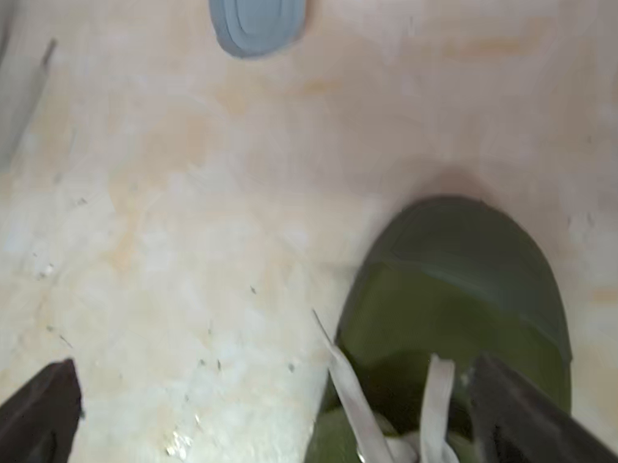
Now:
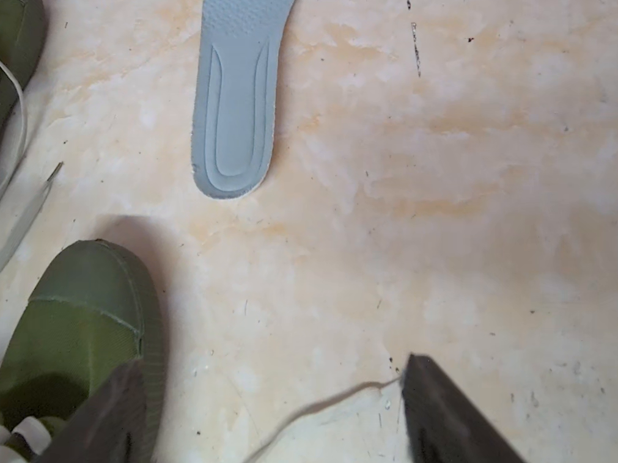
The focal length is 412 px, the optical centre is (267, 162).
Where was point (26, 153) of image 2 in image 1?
[10, 32]
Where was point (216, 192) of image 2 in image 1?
[245, 55]
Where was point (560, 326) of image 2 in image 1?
[617, 150]
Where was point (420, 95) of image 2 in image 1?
out of view
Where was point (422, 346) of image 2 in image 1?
[481, 181]
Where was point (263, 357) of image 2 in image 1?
[314, 214]
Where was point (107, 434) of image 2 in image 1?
on the gripper
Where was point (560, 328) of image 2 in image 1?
out of view
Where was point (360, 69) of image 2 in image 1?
out of view
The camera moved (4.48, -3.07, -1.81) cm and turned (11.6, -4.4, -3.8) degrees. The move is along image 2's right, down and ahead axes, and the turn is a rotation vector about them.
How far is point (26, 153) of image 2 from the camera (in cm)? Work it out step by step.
In image 1: (10, 32)
Lens distortion: small, but non-square pixels can throw off triangulation
Depth by eye ≈ 37.0 cm
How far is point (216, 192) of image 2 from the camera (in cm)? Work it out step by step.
In image 1: (245, 55)
Lens distortion: small, but non-square pixels can throw off triangulation
Depth by eye ≈ 29.3 cm
